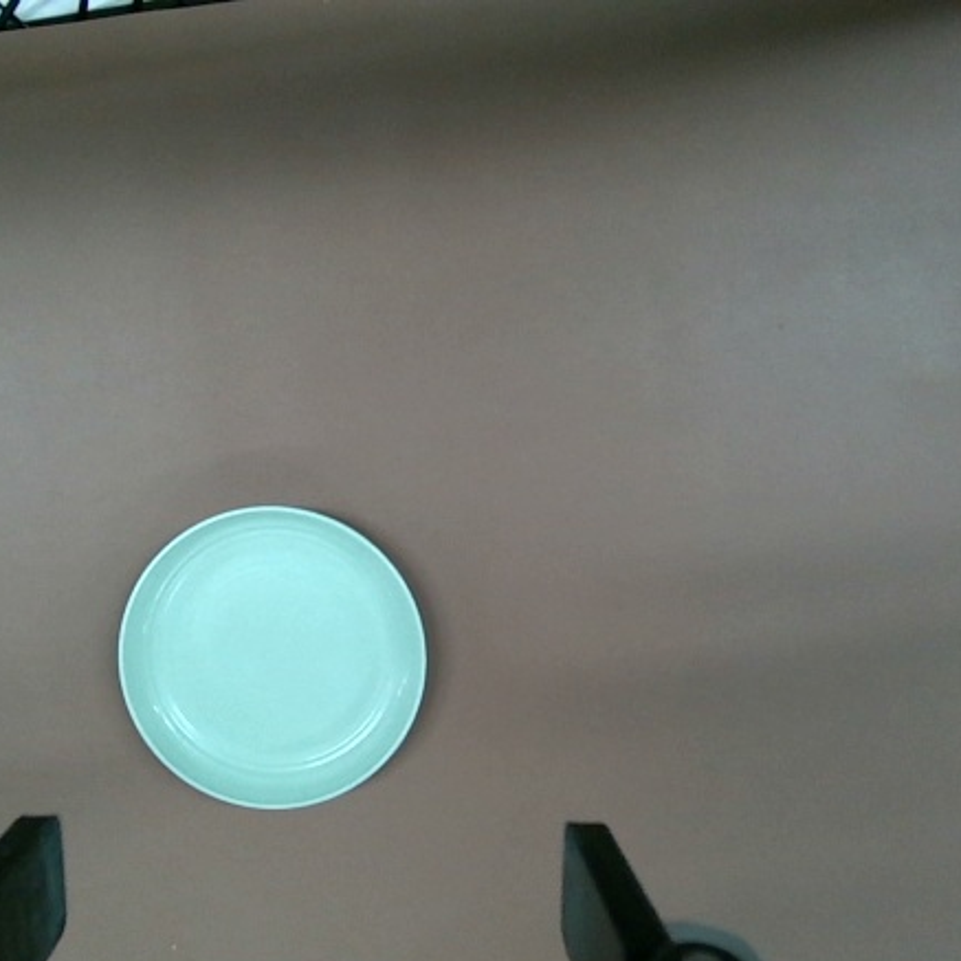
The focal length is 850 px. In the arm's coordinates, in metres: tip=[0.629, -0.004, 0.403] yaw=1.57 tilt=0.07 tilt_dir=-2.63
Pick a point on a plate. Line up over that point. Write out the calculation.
Plate: pixel (271, 638)
Spot straight below the gripper: (376, 588)
Offset right in the image ≈ -0.070 m
Offset up in the image ≈ -0.034 m
Image right, in the arm's axes = (cos(yaw), sin(yaw)) = (cos(1.57), sin(1.57)) = (0.001, 1.000)
Image up, in the arm's axes = (-sin(yaw), cos(yaw)) = (-1.000, 0.001)
Move = offset right × image right + offset up × image up = -0.070 × (0.001, 1.000) + (-0.034) × (-1.000, 0.001) = (0.034, -0.070) m
New position = tip + move = (0.629, -0.004) + (0.034, -0.070) = (0.663, -0.074) m
Distance to move = √(0.034² + (-0.070)²) = 0.078 m
Lined up already (within 0.02 m)? 0.078 ≥ 0.02, so no
